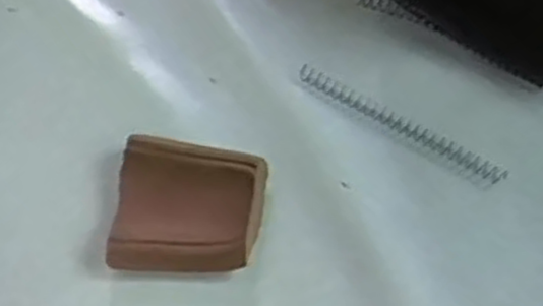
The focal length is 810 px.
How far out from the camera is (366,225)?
0.52 m

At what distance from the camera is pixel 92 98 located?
568 mm

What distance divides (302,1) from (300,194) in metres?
0.15

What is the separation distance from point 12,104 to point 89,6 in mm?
93

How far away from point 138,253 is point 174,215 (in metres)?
0.03

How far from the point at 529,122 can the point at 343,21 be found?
149 millimetres

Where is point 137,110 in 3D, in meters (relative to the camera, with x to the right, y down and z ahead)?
(-0.091, -0.029, 0.563)

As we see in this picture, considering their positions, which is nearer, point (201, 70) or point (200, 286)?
point (200, 286)

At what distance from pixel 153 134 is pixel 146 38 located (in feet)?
0.26

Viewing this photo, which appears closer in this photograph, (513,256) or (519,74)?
(513,256)

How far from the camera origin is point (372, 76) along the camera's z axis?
0.56m

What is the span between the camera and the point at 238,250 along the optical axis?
1.612 ft

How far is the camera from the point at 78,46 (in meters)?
0.59

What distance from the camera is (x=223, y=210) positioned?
500 millimetres

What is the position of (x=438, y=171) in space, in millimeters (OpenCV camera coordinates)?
(110, 12, 533)

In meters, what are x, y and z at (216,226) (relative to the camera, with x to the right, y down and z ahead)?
(-0.034, 0.044, 0.494)

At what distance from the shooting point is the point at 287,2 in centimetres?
59.2

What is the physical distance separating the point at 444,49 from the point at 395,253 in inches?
6.39

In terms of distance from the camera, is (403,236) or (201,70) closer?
(403,236)

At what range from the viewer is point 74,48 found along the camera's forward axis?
0.59 m

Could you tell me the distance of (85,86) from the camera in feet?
1.88
